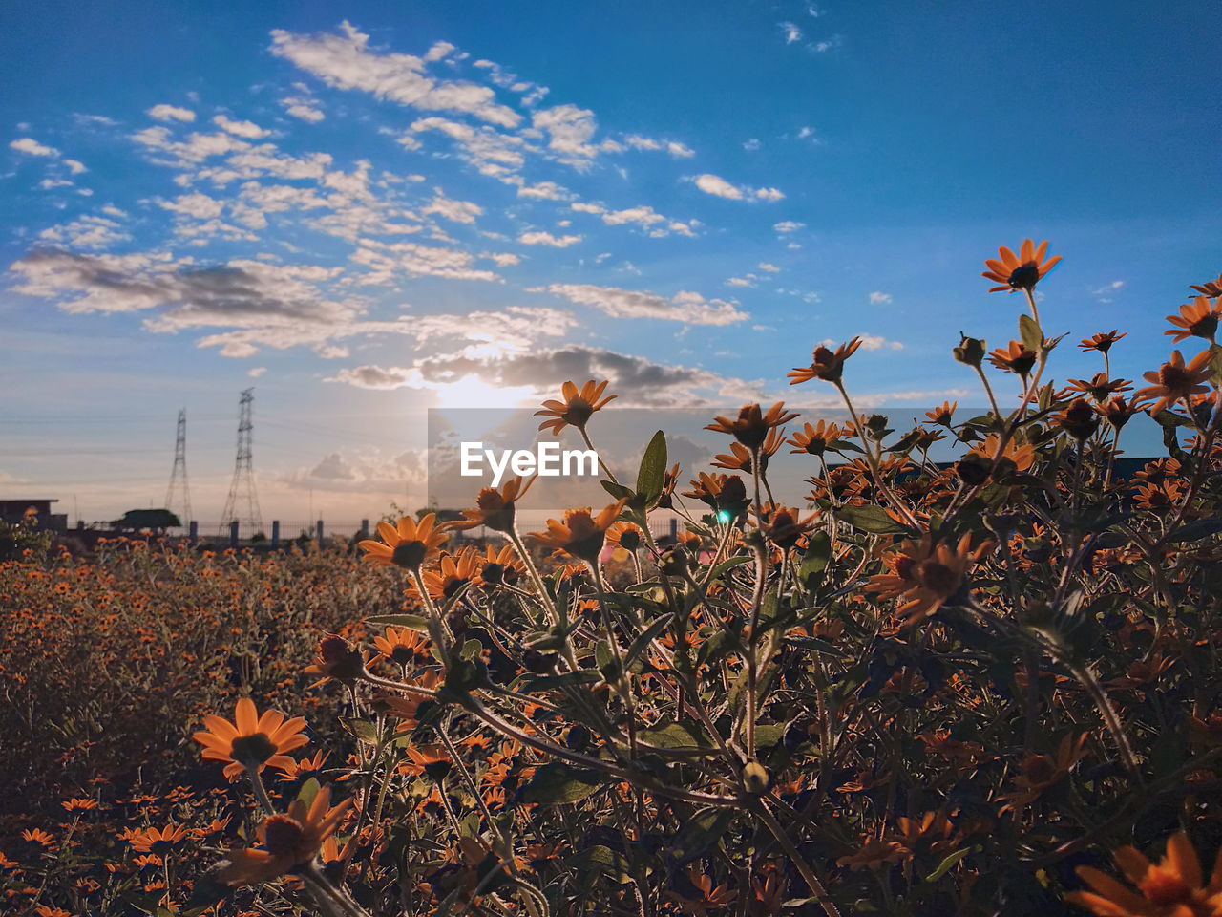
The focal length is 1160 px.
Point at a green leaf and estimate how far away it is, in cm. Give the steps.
Location: (559, 784)
Edges: (522, 790), (601, 779)
Span in pixels = sqrt((601 - 522)**2 + (790 - 779)**2) = 80 px
True span ~ 4.0 cm
Distance from the camera = focal length * true span / span in pixels = 1160 * 4.0 / 80 = 58.0 cm
